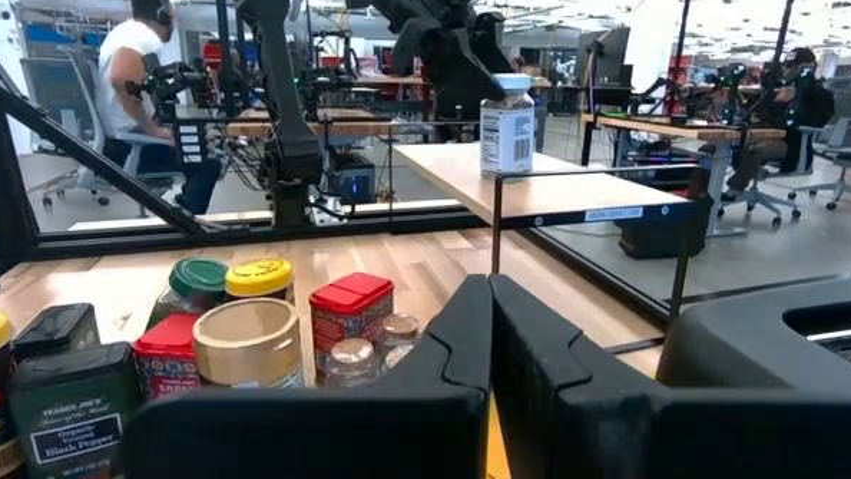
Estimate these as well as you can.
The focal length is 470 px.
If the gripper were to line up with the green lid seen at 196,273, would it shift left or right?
left
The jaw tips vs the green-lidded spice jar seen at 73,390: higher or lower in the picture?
higher
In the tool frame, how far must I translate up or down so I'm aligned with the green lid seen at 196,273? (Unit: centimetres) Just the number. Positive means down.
10.7
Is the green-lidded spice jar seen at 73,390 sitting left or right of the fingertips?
left
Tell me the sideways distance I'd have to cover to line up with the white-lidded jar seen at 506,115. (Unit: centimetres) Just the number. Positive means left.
-5.4
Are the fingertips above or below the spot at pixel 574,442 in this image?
above
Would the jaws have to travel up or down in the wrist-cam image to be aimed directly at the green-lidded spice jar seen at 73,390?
down
